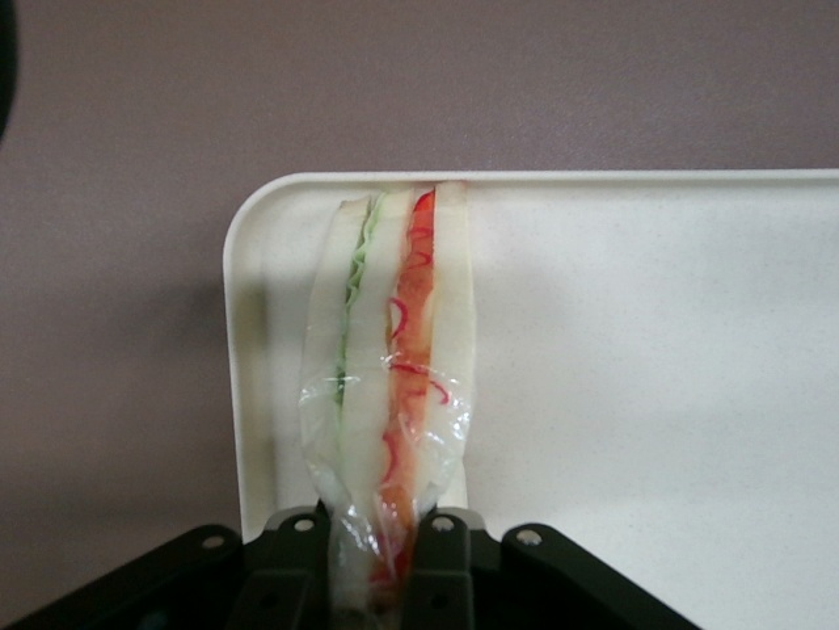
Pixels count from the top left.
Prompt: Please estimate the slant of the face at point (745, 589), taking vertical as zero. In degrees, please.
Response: 89

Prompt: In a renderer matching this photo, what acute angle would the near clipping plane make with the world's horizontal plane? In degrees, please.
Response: 9

